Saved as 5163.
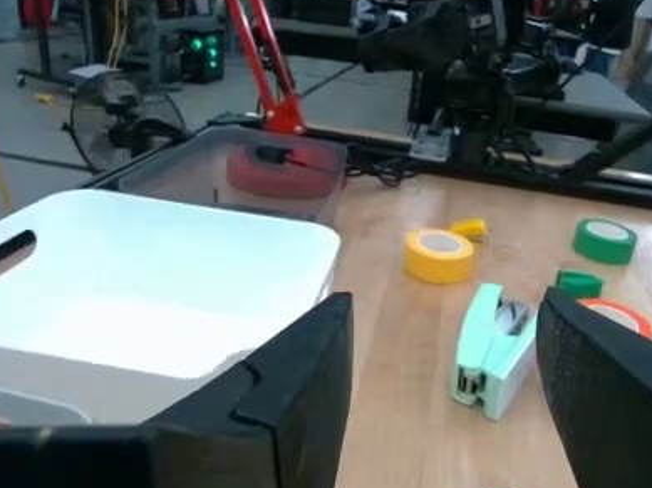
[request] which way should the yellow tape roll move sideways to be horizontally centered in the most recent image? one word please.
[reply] left
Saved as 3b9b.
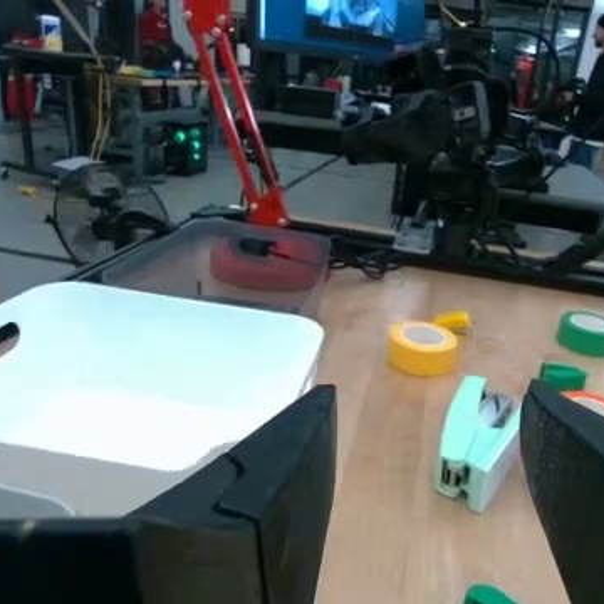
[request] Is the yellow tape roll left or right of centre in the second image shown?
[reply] right
